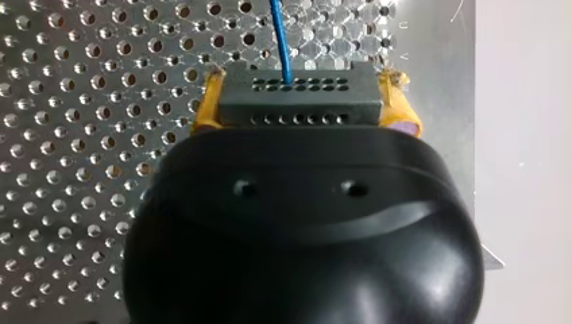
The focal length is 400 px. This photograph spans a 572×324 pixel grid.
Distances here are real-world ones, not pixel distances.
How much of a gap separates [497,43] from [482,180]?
99mm

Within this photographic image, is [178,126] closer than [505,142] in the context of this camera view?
Yes

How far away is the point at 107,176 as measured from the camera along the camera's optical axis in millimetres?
278

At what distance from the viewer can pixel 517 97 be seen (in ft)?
0.962

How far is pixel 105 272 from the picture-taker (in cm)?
29.0

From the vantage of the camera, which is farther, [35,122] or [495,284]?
[495,284]

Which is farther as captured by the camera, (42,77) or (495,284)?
(495,284)

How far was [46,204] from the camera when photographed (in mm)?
279

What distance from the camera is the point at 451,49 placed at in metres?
0.275

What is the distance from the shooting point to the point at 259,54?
26.9cm

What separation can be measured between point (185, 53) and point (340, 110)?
0.178 meters

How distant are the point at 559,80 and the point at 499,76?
0.046 metres

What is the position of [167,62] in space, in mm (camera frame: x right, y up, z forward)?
(-77, 68, 266)

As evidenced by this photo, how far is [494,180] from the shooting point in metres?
0.309

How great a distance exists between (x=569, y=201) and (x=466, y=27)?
0.165 meters

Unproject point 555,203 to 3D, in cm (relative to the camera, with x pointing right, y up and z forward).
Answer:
(21.2, -2.9, 31.8)

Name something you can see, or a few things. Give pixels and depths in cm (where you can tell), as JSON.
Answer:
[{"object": "blue cable", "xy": [281, 41]}, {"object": "dark grey connector", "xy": [297, 103], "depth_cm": 11.7}]

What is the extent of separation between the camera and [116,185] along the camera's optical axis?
0.279 metres
